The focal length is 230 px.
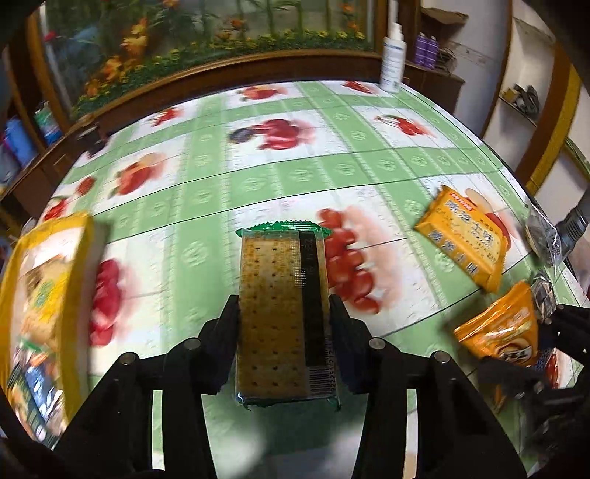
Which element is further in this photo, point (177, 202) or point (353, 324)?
point (177, 202)

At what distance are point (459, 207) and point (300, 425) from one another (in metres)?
0.217

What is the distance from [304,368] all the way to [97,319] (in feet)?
0.604

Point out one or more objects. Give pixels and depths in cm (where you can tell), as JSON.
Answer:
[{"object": "clear-wrapped cracker pack", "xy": [273, 313]}, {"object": "large yellow snack bag", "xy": [44, 294]}, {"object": "fruit-print tablecloth", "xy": [295, 165], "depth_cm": 23.2}]

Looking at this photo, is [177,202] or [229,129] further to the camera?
[229,129]

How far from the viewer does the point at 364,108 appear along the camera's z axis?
0.317 m

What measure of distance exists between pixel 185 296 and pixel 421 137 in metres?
0.358

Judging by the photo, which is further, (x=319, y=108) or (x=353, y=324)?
(x=319, y=108)

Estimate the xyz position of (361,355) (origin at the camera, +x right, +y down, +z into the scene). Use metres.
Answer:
(0.028, 0.041, 0.072)

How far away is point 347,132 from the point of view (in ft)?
0.890

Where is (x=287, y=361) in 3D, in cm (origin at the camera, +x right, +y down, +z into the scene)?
(0.2, 5.3, 9.1)

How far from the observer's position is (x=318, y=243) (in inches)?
5.01

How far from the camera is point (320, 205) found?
197mm

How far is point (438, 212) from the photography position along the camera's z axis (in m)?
0.162

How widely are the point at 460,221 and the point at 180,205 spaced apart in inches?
10.46

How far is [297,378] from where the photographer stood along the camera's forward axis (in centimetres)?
8.6

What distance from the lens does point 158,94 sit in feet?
2.619

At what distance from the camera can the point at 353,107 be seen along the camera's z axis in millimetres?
320
